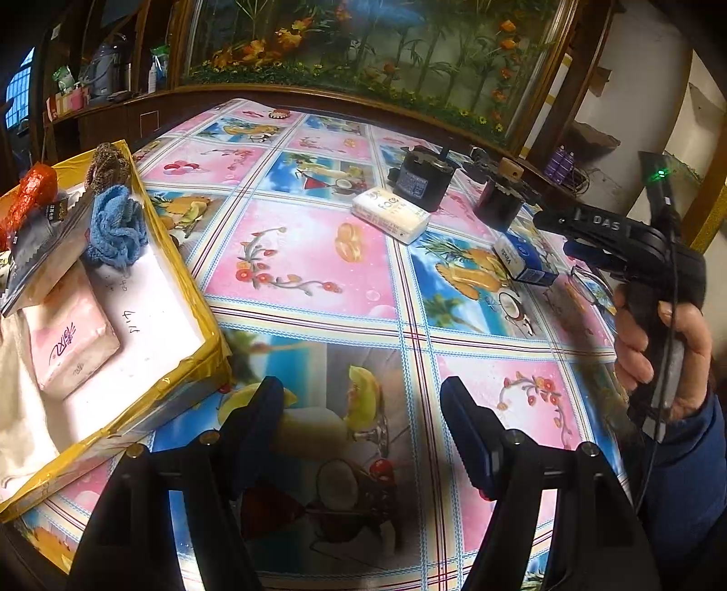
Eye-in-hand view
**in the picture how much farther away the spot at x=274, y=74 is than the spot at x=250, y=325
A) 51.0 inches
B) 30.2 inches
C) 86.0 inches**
B

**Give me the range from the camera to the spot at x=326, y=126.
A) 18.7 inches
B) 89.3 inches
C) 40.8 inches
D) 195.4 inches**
A

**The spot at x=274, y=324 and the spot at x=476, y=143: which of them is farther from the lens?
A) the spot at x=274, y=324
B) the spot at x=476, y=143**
B

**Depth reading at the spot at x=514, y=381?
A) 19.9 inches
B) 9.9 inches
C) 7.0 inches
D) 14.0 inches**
C

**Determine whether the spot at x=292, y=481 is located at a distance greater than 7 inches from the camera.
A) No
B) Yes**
A

